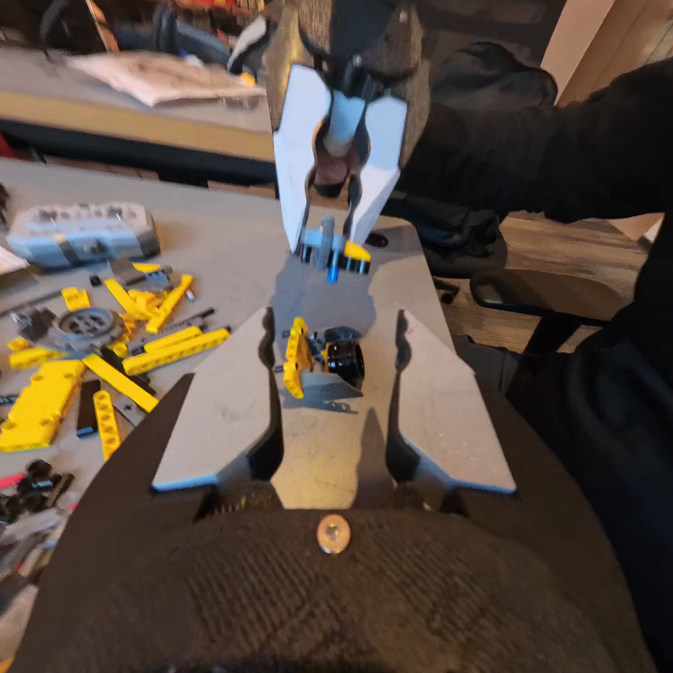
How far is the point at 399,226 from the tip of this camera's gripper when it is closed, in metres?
0.31

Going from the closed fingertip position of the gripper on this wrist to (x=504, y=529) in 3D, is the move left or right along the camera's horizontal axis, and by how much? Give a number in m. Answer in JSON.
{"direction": "right", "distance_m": 0.032}

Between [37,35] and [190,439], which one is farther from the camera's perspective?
[37,35]

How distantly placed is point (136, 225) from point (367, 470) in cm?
29.0

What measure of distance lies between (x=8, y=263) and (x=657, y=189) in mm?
562

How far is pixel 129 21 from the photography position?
7.507 feet

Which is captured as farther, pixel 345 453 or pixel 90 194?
pixel 90 194

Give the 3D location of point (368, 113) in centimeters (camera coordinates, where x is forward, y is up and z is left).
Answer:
(16.1, 12.8, -1.8)

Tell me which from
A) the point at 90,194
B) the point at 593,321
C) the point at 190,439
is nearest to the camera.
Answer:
the point at 190,439

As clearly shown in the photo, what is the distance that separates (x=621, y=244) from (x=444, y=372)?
3149 mm

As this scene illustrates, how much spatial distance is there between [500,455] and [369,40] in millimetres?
217

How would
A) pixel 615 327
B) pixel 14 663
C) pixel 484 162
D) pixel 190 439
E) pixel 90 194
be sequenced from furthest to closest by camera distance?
pixel 90 194
pixel 484 162
pixel 615 327
pixel 190 439
pixel 14 663

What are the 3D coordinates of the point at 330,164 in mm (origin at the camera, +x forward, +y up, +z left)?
(213, 130, 5)

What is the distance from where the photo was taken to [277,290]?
0.28 m

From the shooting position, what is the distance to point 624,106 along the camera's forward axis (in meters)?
0.25

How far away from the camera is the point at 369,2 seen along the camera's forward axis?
0.16 m

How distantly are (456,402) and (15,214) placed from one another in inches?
18.22

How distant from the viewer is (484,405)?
79 mm

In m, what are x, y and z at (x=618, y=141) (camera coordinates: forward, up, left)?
(0.254, 0.176, -0.254)

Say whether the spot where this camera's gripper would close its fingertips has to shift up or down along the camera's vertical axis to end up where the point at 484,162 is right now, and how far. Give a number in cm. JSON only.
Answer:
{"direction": "up", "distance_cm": 16.4}

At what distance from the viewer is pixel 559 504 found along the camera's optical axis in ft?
0.19

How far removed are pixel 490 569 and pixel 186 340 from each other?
0.22 m

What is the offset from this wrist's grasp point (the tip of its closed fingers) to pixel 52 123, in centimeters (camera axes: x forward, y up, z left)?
(19.9, 25.0, 35.3)

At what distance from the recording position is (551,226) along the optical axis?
2.25m

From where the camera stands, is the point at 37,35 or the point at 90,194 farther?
the point at 37,35

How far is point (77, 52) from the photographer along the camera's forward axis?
533mm

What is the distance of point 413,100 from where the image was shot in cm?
16.7
